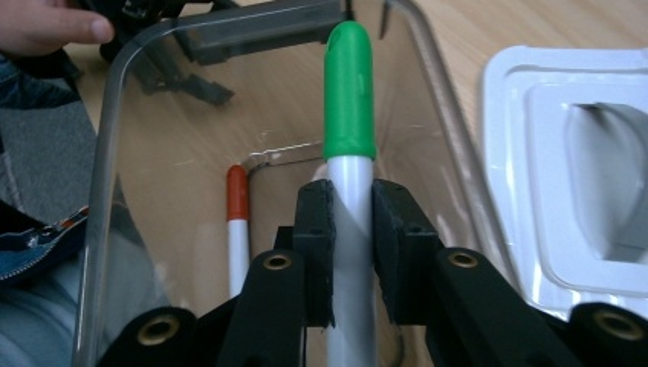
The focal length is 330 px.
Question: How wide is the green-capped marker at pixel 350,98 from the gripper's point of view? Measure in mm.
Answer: I'd estimate 17 millimeters.

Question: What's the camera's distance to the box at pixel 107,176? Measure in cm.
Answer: Roughly 14.9 centimeters from the viewpoint.

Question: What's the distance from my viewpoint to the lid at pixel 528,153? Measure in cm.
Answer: Roughly 25.7 centimeters from the viewpoint.

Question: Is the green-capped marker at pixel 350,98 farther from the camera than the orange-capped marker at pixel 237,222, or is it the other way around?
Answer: The orange-capped marker is farther.

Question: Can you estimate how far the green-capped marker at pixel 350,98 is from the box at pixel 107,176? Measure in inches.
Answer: It comes to 4.6 inches.

